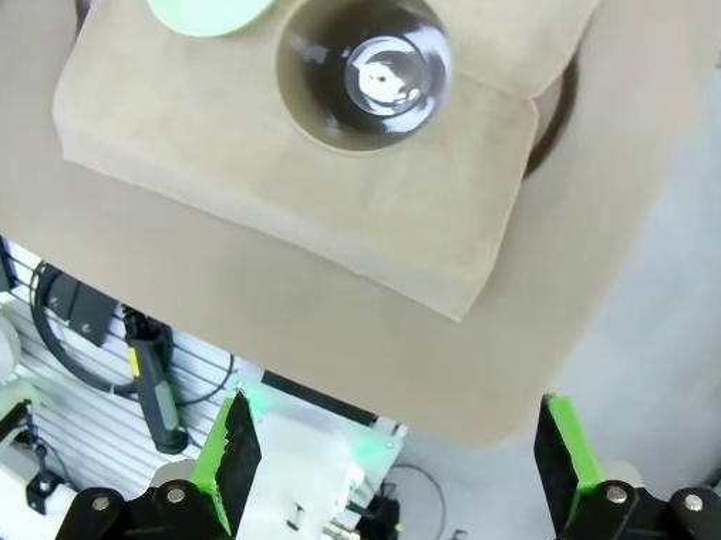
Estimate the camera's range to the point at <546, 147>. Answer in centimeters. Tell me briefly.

The estimated depth of the point at <546, 147> from the camera is 35.5cm.

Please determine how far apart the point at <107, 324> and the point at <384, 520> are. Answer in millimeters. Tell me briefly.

The direct distance between the point at <107, 324> and the point at <384, 520> works out to 1165mm.

